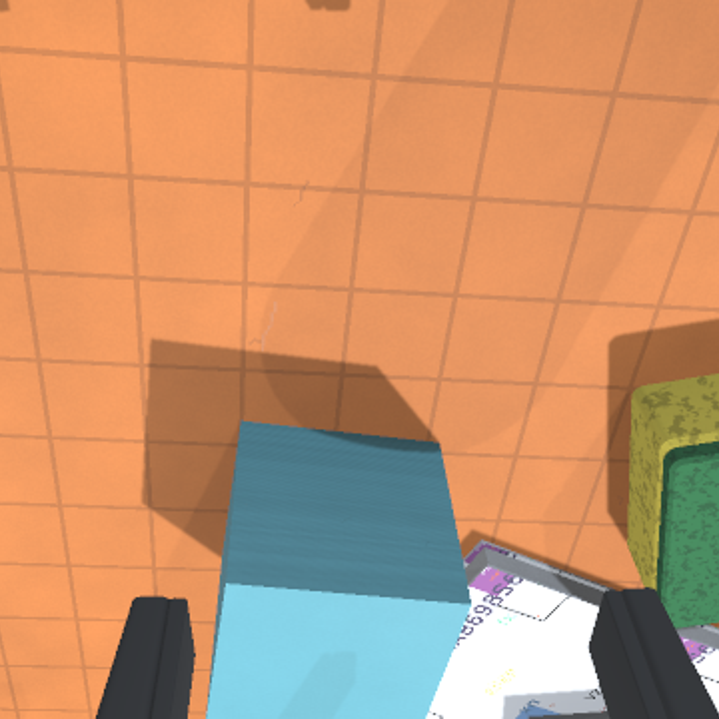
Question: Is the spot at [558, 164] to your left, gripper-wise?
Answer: no

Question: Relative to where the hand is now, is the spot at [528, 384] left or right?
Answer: For the spot at [528, 384], it's right.

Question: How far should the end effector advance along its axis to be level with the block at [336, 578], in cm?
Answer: Looks like 5.4 cm.

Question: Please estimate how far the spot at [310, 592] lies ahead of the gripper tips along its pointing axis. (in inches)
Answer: Looks like 1.9 in.

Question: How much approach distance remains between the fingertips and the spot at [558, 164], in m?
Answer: It's 0.105 m.

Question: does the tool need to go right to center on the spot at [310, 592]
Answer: no

